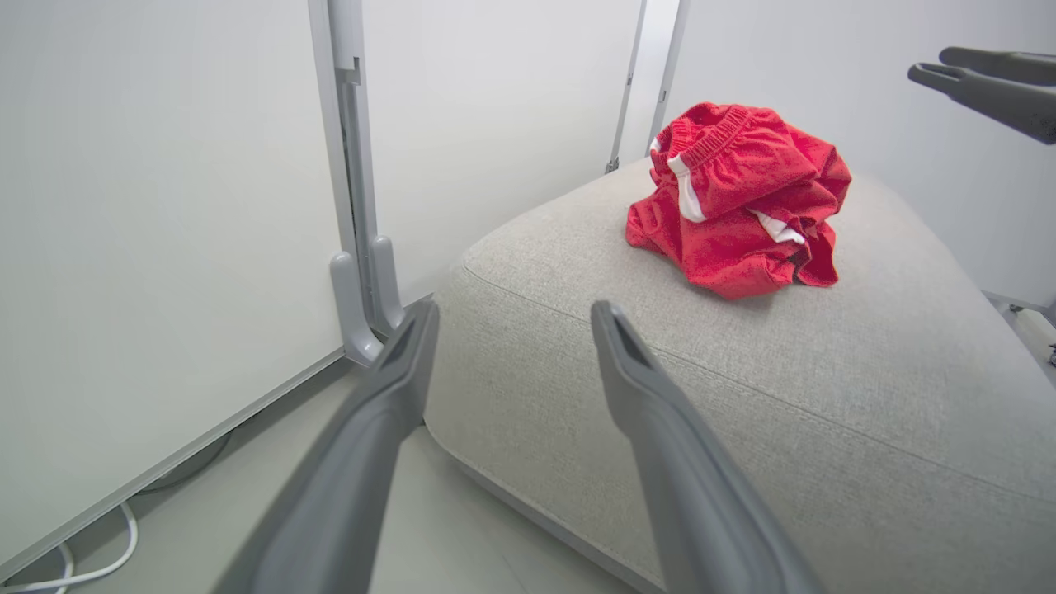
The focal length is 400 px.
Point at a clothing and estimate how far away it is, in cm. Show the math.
Location: (734, 198)
Edge pixels: (725, 297), (752, 106)
Size in the image = sqrt((752 - 725)^2 + (297 - 106)^2) = 193 px
True size ≈ 15.7 cm
Distance from the camera = focal length * true size / size in the image = 400 * 15.7 / 193 = 32.5 cm
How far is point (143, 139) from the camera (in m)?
0.358
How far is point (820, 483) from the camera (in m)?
0.252
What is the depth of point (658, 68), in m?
1.341
